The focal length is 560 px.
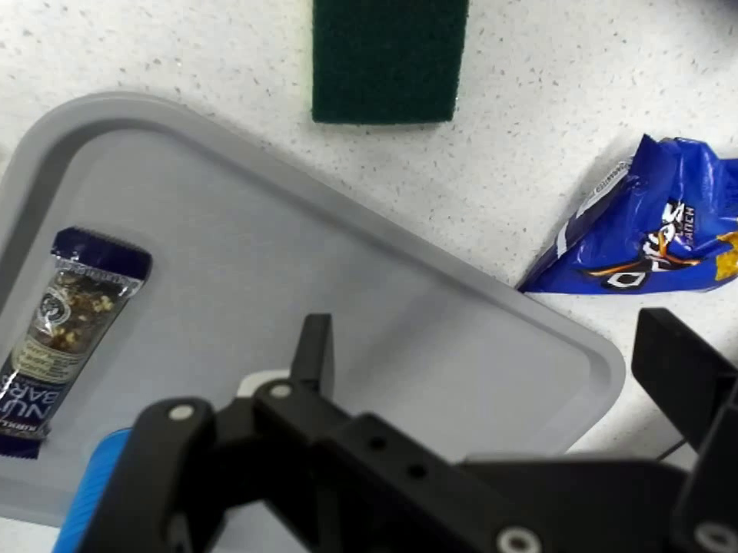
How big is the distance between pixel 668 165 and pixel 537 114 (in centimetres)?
7.2

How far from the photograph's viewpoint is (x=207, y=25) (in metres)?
0.25

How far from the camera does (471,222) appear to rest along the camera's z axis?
13.11 inches

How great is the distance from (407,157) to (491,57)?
0.07 m

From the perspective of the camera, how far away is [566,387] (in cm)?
42.5

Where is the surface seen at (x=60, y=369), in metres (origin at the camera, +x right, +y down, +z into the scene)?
(-0.169, 0.051, 0.311)

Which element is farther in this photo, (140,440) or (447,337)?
(447,337)

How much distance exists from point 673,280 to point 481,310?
114mm

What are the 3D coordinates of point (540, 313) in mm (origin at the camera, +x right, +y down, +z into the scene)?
(110, 24, 358)

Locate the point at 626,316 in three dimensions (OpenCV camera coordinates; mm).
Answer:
(184, 29, 399)

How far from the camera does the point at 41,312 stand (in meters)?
0.29

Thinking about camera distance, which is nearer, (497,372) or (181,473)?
(181,473)

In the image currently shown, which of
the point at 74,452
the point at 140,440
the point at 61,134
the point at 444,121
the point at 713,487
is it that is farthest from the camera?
the point at 74,452

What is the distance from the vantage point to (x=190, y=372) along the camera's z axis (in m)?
0.35

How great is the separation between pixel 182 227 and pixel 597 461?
25.5 centimetres

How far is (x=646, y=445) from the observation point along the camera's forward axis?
49.0cm

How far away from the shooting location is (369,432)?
0.09 metres

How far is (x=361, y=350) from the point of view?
14.52 inches

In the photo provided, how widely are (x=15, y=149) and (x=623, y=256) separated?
0.982 ft

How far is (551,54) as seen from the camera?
0.936ft

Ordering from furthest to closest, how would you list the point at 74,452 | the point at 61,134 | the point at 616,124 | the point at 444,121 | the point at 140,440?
the point at 74,452 → the point at 616,124 → the point at 444,121 → the point at 61,134 → the point at 140,440

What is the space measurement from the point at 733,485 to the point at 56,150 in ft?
0.90

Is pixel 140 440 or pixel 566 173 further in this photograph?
pixel 566 173
